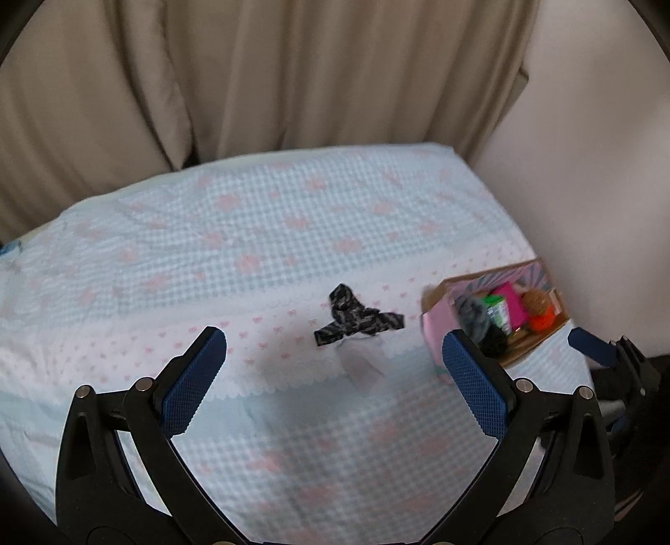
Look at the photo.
- Point x=204, y=325 or point x=179, y=207, farther from camera?
- point x=179, y=207
- How far away from the viewer does point x=378, y=445 sit?
- ~12.9 inches
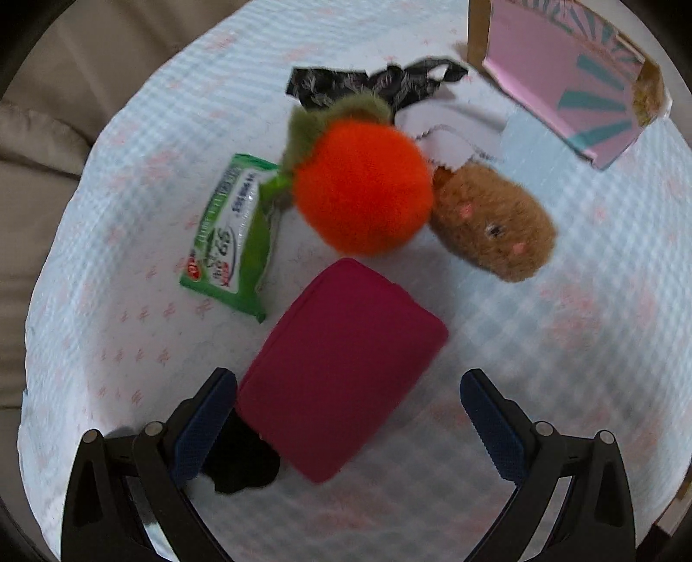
- Point x=387, y=329 or point x=155, y=339, farther from camera?
- point x=155, y=339
- How far away from the viewer does point x=558, y=298 sit?
- ~4.7 inches
